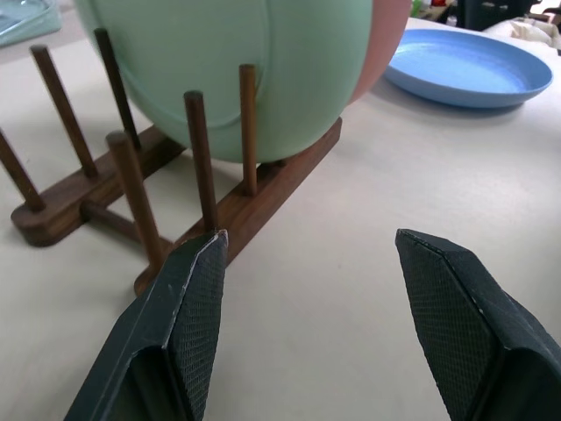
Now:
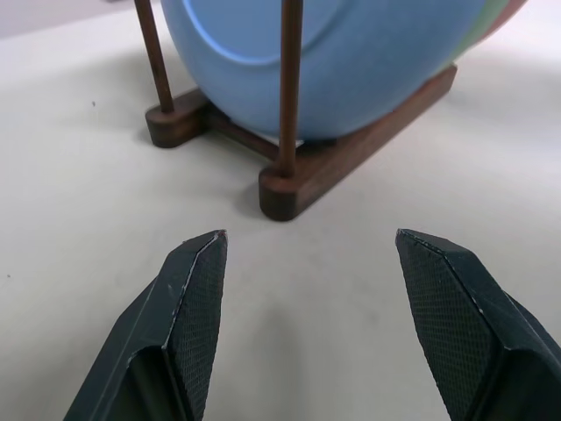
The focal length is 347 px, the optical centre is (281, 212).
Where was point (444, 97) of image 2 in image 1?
[334, 148]
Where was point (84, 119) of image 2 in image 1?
out of view
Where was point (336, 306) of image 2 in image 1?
[223, 409]
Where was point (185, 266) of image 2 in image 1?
on the gripper
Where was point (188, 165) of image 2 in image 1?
[73, 259]
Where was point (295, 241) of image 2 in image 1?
hidden
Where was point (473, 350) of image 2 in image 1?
on the gripper
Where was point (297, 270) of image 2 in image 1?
hidden
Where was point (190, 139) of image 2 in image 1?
[76, 227]
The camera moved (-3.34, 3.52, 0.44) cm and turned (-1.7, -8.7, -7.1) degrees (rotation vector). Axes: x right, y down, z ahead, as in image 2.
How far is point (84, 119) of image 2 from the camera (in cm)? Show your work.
Match in image 1: out of view, so can't triangulate
Depth by eye ≈ 23.4 cm
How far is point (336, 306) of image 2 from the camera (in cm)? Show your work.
Match in image 1: (223, 409)
Lens distortion: small
With the camera's turn undone = (223, 409) rotated by (1.7, 8.7, 7.1) degrees = (254, 387)
Shift in x = 254 - 336 = -82 px
Pixels from centre = 254 - 281 = -27 px
Depth = (focal length × move right - pixels from centre × move ahead) / shift = (347 × (-3.34) - (-27) × 0.44) / (-82) = (-1158.98 - (-11.88)) / (-82) = -1147.1 / (-82) = 14.0 cm
